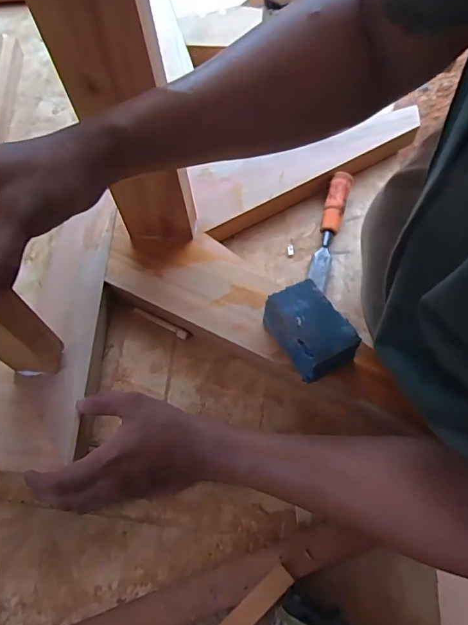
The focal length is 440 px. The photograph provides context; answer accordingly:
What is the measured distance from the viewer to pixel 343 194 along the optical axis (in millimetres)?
555

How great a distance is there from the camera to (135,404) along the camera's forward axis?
16.10 inches

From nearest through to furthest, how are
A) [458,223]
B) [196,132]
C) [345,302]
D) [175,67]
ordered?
[458,223] < [196,132] < [345,302] < [175,67]

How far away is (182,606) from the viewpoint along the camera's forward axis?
1.202 ft

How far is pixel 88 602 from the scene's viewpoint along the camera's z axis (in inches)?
15.09

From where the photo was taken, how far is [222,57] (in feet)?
1.038

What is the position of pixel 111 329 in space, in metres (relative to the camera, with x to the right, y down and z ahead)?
(-0.141, 0.019, 0.506)

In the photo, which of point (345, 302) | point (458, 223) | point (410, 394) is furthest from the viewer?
point (345, 302)

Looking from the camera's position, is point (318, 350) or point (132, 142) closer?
point (132, 142)

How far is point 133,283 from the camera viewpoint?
49.0cm

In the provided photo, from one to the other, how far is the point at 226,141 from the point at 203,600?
37.3 centimetres

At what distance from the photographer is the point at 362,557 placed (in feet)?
1.247

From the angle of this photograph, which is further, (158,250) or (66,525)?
(158,250)

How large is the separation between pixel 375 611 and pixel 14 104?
77.8 centimetres

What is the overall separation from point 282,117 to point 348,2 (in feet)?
0.277

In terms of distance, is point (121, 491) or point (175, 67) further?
point (175, 67)

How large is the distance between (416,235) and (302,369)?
0.681 ft

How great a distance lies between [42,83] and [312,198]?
1.532 ft

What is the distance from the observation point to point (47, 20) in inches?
12.06

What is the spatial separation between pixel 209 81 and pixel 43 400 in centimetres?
32.7

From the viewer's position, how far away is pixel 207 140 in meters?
0.328

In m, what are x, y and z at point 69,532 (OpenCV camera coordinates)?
(-0.155, 0.208, 0.412)

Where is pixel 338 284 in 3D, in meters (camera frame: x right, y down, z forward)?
(0.124, -0.033, 0.523)
